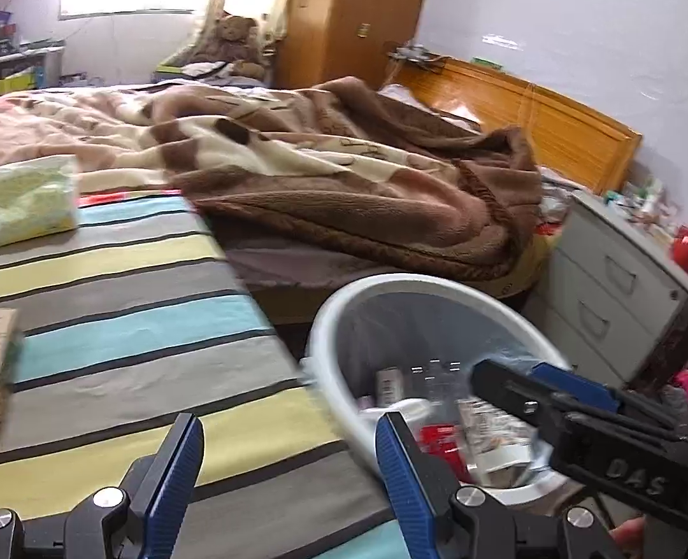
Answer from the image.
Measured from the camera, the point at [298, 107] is 1.045 m away.
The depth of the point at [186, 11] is 1.992 m.
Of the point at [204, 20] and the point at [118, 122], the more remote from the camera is the point at [204, 20].
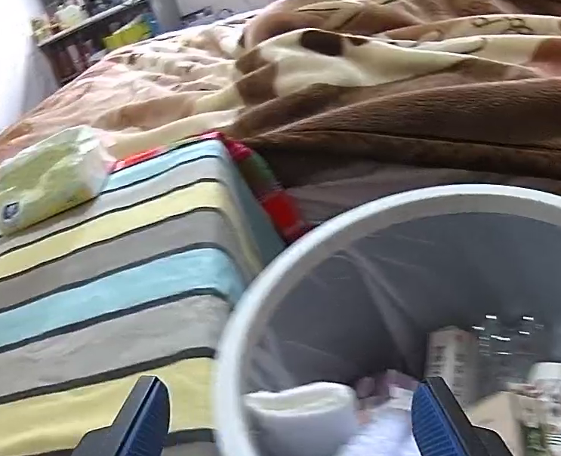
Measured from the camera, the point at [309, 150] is 0.528 m away.
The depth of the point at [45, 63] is 2.262 m.
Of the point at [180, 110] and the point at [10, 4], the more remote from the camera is the point at [10, 4].
